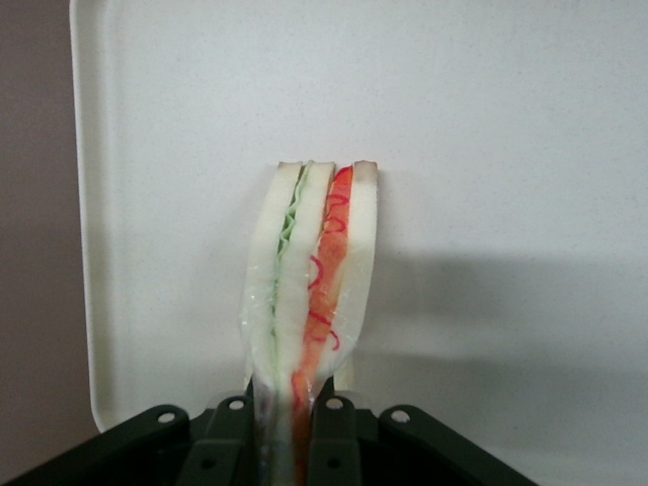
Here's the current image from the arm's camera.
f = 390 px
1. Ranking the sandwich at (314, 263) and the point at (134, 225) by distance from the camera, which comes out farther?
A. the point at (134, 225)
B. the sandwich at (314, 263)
A
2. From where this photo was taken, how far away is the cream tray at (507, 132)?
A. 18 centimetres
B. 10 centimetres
A
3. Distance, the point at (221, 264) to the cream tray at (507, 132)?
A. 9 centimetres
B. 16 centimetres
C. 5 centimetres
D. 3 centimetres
B
